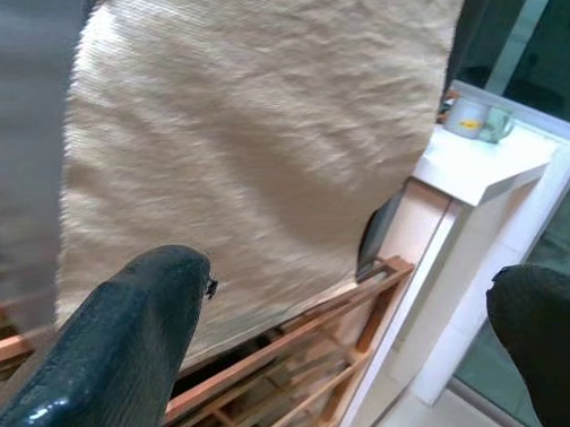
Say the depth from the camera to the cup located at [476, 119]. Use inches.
36.4in

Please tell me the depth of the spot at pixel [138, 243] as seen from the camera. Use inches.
10.7in

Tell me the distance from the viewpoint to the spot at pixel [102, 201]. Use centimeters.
24.6cm

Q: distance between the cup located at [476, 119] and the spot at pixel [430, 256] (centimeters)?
38.7cm

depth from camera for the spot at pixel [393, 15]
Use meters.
0.327m

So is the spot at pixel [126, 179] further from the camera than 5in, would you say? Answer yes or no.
yes

